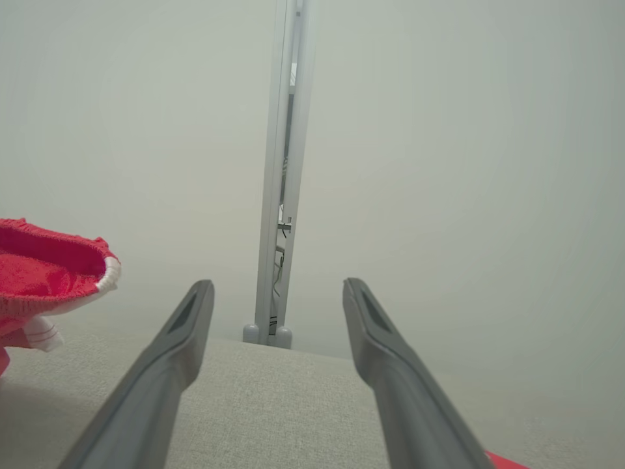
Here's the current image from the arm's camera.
Of the two, the spot at x=171, y=185 and the spot at x=238, y=364, which is closest to the camera?
a. the spot at x=238, y=364 b. the spot at x=171, y=185

a.

Estimate the distance from the camera to the spot at x=138, y=109.
a. 44 inches b. 79 inches c. 25 inches

c.

How far away from the viewer does the spot at x=193, y=199 sit?
a. 26 inches b. 115 inches c. 43 inches d. 70 inches

a.

